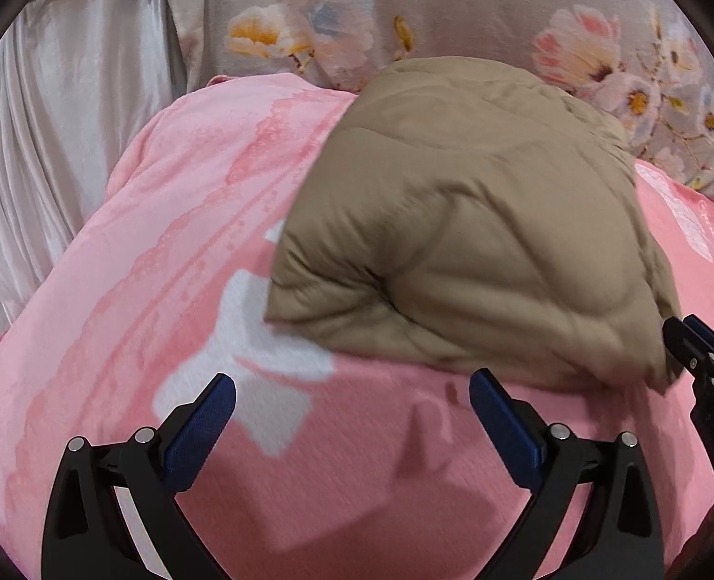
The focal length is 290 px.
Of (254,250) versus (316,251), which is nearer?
(316,251)

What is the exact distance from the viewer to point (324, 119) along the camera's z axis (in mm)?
365

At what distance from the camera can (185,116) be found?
1.087ft

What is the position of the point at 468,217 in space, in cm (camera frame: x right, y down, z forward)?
(3.9, -2.5, 9.3)

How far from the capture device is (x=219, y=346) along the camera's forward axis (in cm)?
15.4

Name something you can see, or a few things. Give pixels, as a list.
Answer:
- shiny white curtain (47, 148)

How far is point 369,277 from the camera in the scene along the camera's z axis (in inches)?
4.89

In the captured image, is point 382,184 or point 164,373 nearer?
point 382,184

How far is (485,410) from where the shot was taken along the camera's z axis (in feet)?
0.309

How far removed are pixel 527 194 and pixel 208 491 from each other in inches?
7.32

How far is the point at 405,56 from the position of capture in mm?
375

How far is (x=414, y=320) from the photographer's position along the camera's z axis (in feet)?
0.431

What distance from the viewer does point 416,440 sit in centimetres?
11.9

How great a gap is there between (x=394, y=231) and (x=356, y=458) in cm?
9.9

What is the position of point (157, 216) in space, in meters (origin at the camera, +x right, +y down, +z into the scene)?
(-0.229, -0.085, 0.266)

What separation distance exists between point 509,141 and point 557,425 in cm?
11.3

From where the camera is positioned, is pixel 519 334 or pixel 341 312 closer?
pixel 519 334

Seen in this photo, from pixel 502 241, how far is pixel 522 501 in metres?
0.119
